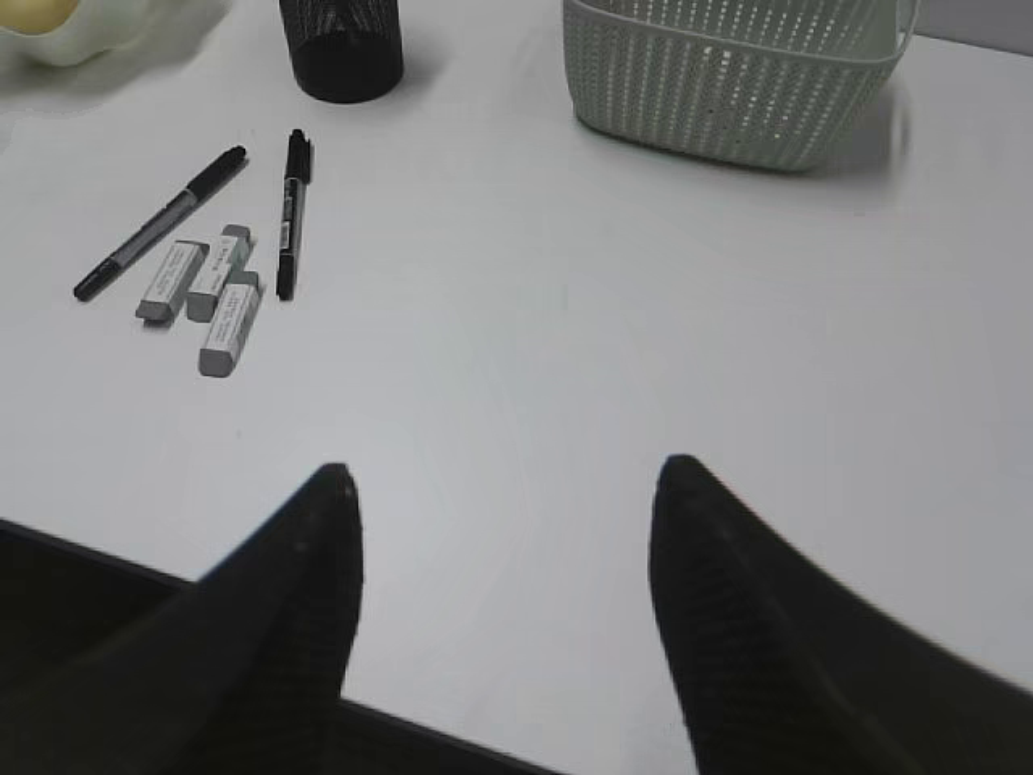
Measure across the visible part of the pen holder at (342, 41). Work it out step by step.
Physical size ≈ 7.4 cm
Edges: (289, 51), (401, 51)
Apparent size = 401 − 289 = 112 px
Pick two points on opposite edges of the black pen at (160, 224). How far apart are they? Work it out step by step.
Physical size ≈ 13.6 cm
Edges: (79, 298), (244, 149)
Apparent size = √((244 − 79)² + (298 − 149)²) = 222 px
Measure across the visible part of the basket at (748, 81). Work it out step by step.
Physical size ≈ 18.6 cm
Edges: (568, 85), (882, 85)
Apparent size = 882 − 568 = 314 px
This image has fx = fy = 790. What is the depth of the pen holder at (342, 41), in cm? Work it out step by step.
Depth = focal length × physical size ÷ apparent size = 790 × 7.4 ÷ 112 = 52.2 cm
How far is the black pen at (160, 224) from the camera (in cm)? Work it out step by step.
Depth = focal length × physical size ÷ apparent size = 790 × 13.6 ÷ 222 = 48.4 cm
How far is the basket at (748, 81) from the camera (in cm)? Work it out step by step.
Depth = focal length × physical size ÷ apparent size = 790 × 18.6 ÷ 314 = 46.8 cm
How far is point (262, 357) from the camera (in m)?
0.417
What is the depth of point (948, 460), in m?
0.393
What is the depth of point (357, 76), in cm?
53.5
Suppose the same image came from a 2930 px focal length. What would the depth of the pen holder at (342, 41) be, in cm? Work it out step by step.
Depth = focal length × physical size ÷ apparent size = 2930 × 7.4 ÷ 112 = 193.6 cm
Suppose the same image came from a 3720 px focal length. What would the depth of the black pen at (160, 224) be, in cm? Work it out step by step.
Depth = focal length × physical size ÷ apparent size = 3720 × 13.6 ÷ 222 = 227.9 cm
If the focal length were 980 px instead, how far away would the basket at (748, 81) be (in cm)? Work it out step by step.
Depth = focal length × physical size ÷ apparent size = 980 × 18.6 ÷ 314 = 58.1 cm
